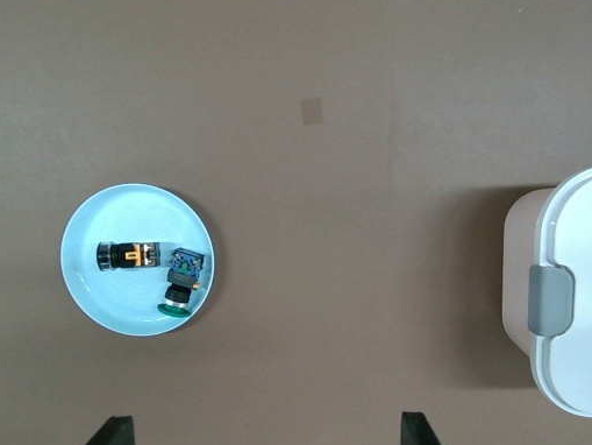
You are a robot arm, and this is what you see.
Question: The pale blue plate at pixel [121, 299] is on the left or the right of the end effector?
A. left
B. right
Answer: A

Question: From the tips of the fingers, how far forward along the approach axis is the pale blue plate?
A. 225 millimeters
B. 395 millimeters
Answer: B

